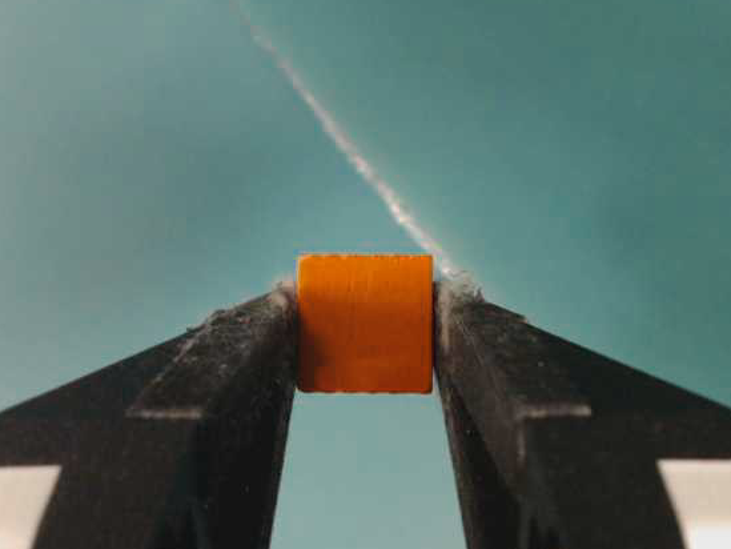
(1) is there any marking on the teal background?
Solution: yeah, there's a pale, whitish line running diagonally across it.
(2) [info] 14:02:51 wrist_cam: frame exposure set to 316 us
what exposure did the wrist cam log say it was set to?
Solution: the log says the exposure was set to 316 us.
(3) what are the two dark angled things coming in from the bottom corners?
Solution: they're the two fingers of the gripper.
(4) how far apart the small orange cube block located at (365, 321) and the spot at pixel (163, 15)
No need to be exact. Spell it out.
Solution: twenty-five centimetres
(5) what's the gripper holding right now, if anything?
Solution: it's holding a small orange block.
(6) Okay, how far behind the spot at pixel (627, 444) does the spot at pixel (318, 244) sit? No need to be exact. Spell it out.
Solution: twenty-six centimetres
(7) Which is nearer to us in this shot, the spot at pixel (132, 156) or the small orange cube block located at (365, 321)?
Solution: the small orange cube block located at (365, 321)
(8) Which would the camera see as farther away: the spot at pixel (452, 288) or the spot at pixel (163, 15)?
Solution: the spot at pixel (163, 15)
